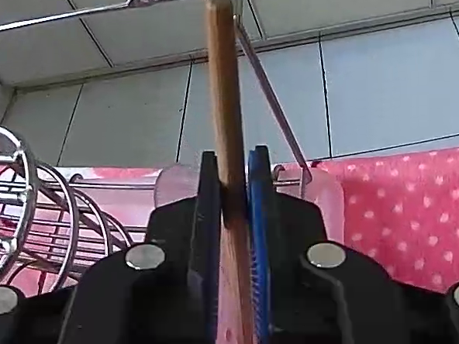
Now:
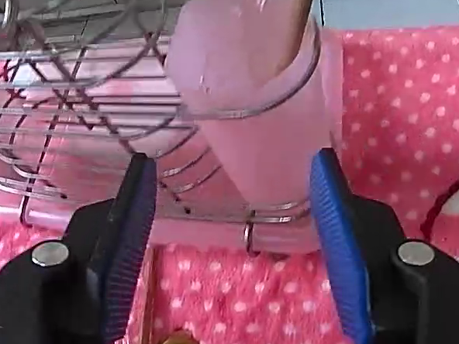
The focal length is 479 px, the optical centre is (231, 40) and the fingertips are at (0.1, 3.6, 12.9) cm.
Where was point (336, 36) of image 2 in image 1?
[336, 172]
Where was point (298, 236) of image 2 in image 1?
out of view
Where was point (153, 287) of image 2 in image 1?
out of view
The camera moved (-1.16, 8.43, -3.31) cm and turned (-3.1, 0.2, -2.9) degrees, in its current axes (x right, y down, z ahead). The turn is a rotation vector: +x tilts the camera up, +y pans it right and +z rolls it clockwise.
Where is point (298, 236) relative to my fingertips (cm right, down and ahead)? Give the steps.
In image 1: out of view, so can't triangulate
Depth by eye ≈ 25.6 cm
Right of the camera ≈ 3.8 cm
Down from the camera ≈ 11.2 cm
Offset = (right, down, depth) - fingertips = (3.8, 11.2, 25.6) - (0.1, 3.6, 12.9) = (3.7, 7.6, 12.7) cm
Is that point where the fingertips would close? no
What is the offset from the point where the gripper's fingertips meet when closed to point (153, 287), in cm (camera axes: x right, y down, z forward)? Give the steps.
In image 1: out of view, so can't triangulate
Depth by eye ≈ 28.4 cm
Right of the camera ≈ -5.2 cm
Down from the camera ≈ 16.3 cm
Offset = (right, down, depth) - fingertips = (-5.2, 16.3, 28.4) - (0.1, 3.6, 12.9) = (-5.3, 12.7, 15.5) cm
Is that point where the fingertips would close? no
